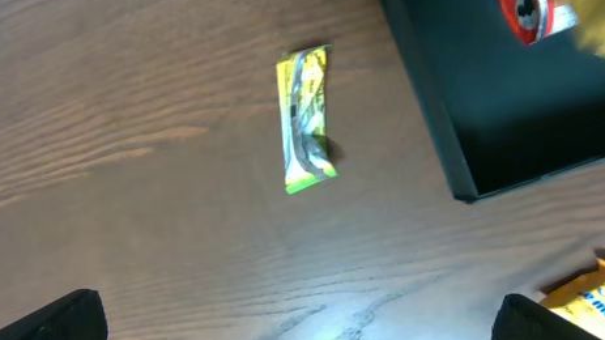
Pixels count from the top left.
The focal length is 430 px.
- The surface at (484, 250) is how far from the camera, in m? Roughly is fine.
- The depth is 0.35 meters.
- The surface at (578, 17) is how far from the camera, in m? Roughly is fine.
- The depth is 0.16 meters.
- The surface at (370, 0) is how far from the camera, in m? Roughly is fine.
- The depth is 0.37 meters.
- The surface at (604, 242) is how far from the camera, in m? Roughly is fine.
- The depth is 0.33 meters.
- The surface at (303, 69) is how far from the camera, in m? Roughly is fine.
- The depth is 0.35 meters.
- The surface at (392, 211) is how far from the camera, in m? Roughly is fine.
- The depth is 0.36 meters.
